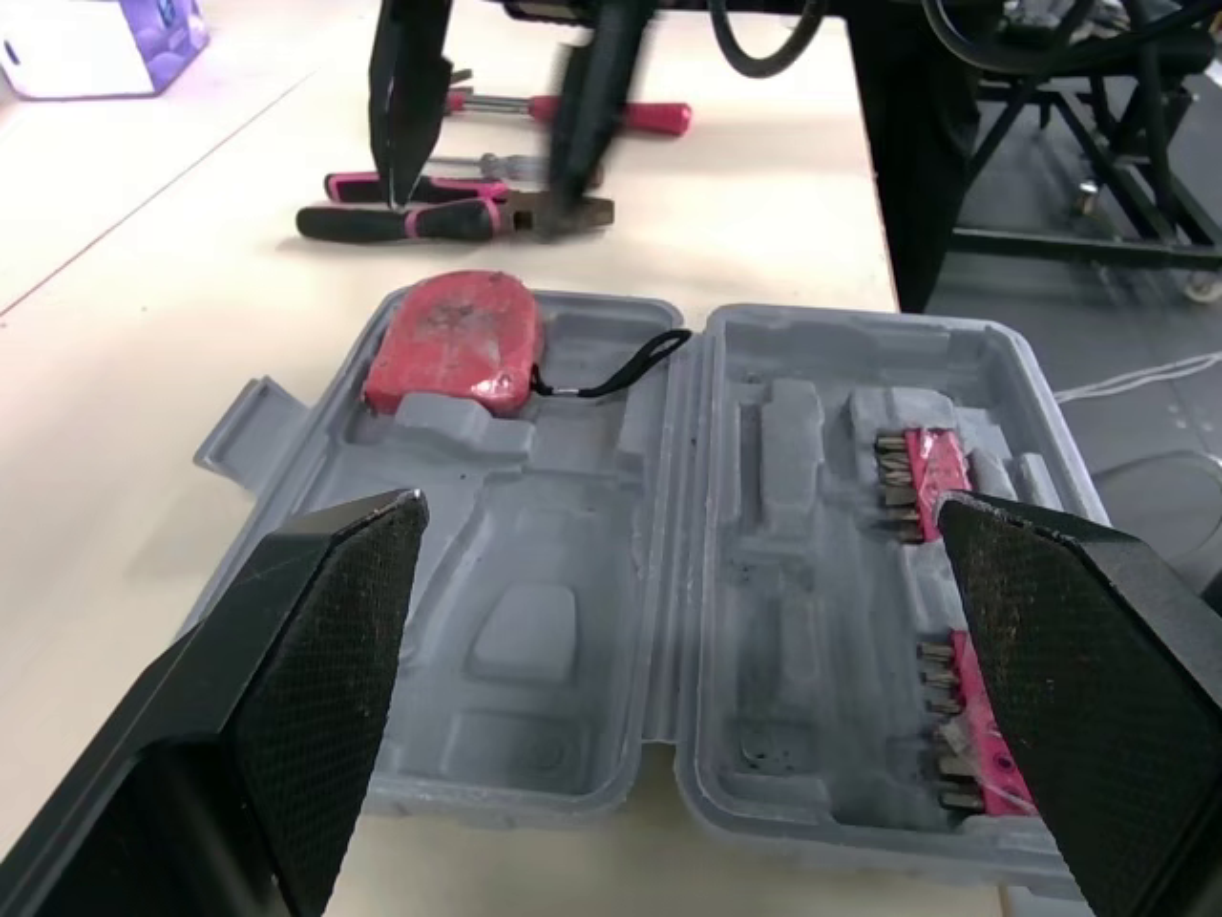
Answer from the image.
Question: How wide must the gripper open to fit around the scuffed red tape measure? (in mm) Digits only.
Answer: 59

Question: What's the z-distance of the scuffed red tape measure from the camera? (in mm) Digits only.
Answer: 275

